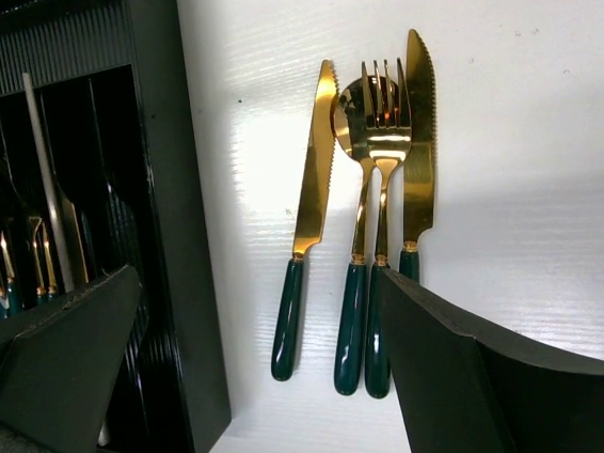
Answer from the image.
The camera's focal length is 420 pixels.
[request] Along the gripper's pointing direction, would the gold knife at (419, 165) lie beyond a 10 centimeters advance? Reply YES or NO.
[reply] NO
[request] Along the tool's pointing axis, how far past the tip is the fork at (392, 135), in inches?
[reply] 3.8 inches along the approach axis.
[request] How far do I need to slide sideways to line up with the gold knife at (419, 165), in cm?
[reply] Something like 8.4 centimeters to the right.
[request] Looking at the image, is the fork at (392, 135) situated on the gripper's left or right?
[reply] Right, as far as I can tell.
